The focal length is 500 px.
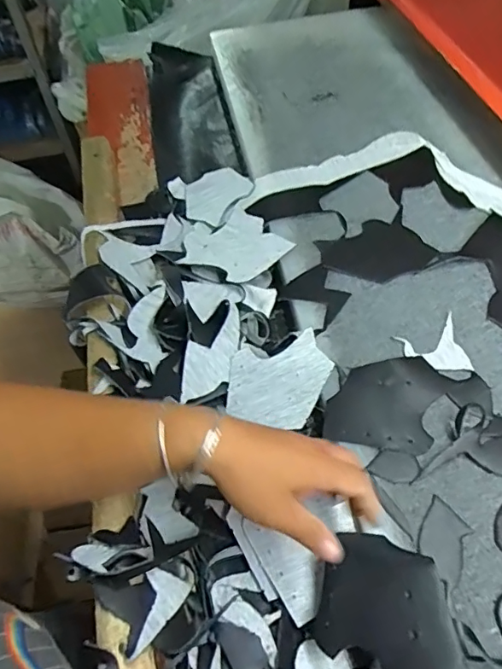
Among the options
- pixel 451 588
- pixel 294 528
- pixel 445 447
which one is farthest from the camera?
pixel 445 447

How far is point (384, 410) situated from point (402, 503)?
8.8 centimetres

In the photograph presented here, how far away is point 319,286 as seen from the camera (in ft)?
1.933

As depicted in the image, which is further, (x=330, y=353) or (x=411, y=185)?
(x=411, y=185)

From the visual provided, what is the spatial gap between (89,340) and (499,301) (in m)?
0.454

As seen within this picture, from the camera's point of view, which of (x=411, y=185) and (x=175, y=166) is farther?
(x=175, y=166)

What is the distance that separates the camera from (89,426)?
1.181 ft

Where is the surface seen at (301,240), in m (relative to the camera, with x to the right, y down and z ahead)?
(0.064, -0.119, 0.632)

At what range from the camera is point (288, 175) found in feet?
2.331

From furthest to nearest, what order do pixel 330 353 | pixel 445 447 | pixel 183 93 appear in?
pixel 183 93 → pixel 330 353 → pixel 445 447

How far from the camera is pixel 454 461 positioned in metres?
0.456

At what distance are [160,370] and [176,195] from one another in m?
0.297

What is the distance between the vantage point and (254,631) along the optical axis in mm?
396

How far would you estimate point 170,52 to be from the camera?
0.934 meters

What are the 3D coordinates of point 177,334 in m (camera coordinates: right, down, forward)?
(-0.082, 0.000, 0.559)

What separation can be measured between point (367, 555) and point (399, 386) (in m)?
0.170

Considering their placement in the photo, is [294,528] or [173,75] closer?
[294,528]

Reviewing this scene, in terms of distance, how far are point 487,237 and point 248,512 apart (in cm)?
45.5

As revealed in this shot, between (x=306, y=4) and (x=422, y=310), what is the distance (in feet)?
2.488

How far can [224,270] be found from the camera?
60.2 centimetres

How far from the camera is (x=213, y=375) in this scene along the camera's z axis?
1.748 feet

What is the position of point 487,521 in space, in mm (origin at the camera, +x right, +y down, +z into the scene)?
(202, 160, 429)

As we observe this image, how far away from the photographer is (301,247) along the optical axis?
2.053ft
